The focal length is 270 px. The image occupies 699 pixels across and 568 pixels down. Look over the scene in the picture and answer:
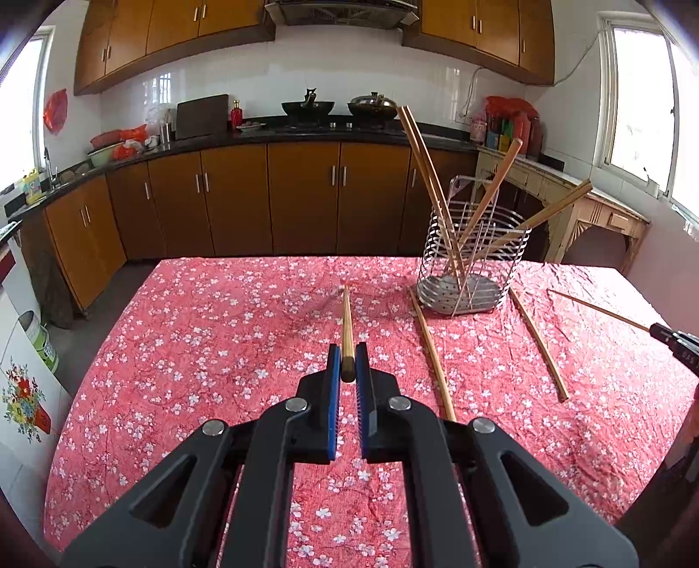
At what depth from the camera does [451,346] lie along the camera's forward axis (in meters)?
0.30

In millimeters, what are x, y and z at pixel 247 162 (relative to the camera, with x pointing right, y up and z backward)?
(-527, 631, -1232)

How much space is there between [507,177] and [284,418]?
4.361 ft

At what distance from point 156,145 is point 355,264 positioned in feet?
6.58

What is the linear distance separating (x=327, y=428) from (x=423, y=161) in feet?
0.83

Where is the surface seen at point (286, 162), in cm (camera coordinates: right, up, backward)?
(-32.0, 62.5, -126.6)

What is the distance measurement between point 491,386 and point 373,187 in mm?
1308

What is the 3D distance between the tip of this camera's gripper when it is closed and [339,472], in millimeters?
123

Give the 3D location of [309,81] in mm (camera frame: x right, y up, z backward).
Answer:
(-263, 1372, -1432)

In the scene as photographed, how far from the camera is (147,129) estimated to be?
134.8 cm

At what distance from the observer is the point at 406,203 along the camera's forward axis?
146.4 centimetres

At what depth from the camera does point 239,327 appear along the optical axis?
0.994 feet

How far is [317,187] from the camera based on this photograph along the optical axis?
1.36 m

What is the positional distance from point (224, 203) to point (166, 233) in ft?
1.56

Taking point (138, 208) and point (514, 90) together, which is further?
point (514, 90)

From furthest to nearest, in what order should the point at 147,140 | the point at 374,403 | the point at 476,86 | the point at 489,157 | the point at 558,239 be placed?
the point at 476,86
the point at 147,140
the point at 489,157
the point at 558,239
the point at 374,403

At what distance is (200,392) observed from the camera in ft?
0.73

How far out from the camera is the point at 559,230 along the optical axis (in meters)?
0.74

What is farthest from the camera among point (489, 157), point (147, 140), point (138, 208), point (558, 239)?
point (147, 140)

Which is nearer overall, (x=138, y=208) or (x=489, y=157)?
(x=489, y=157)

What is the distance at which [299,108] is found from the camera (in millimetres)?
1238

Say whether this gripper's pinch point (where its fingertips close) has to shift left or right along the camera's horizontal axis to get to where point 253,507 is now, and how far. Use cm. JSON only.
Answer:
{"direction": "left", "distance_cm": 2.0}

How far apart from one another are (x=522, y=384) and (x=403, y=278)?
0.23 meters

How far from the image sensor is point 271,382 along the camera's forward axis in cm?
24.4

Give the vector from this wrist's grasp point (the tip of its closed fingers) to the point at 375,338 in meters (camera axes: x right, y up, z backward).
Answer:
(0.031, -0.027, -0.175)

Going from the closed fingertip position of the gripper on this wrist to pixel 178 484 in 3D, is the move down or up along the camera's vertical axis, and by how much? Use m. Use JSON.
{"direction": "down", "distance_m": 0.018}

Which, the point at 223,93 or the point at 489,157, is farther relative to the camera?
the point at 223,93
